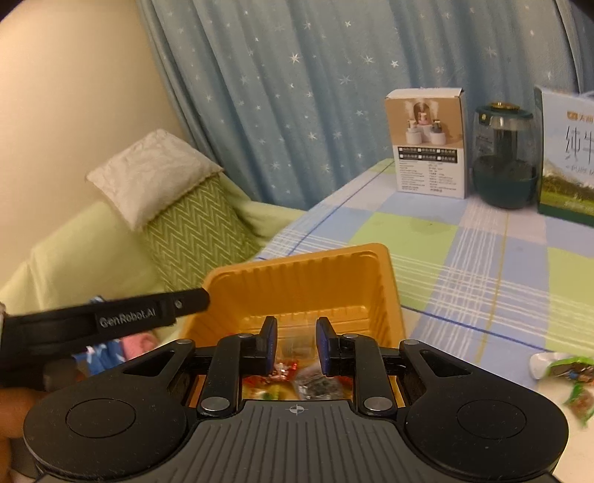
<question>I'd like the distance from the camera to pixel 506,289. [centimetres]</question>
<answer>Pixel 506,289 appears at a camera distance of 25.1 cm.</answer>
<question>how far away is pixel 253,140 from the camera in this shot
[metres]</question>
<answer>Along the camera's viewing axis, pixel 253,140 is 1.032 m out.</answer>
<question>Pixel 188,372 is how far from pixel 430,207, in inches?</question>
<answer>Pixel 430,207 and pixel 188,372 are 17.8 in apart.</answer>
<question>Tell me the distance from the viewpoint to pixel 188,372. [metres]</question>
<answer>From the lens, pixel 188,372 is about 0.079 m away.</answer>
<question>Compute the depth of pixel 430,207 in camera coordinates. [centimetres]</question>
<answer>Looking through the camera, pixel 430,207 is about 42.8 cm away.</answer>
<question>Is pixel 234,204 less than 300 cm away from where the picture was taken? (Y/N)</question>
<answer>Y</answer>
